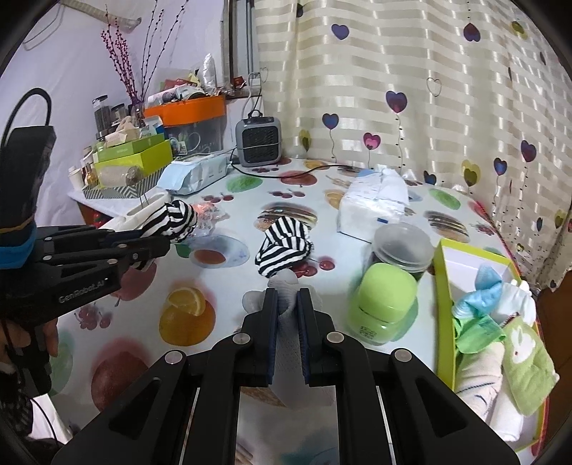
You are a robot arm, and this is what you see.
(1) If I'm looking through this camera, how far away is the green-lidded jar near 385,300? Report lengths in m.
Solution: 0.148 metres
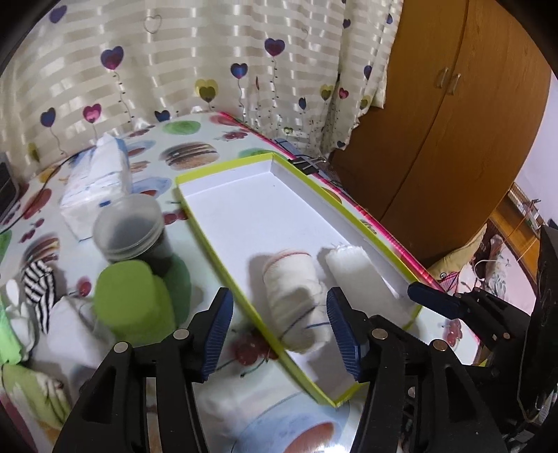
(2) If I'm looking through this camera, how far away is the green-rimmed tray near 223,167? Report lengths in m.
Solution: 0.269 metres
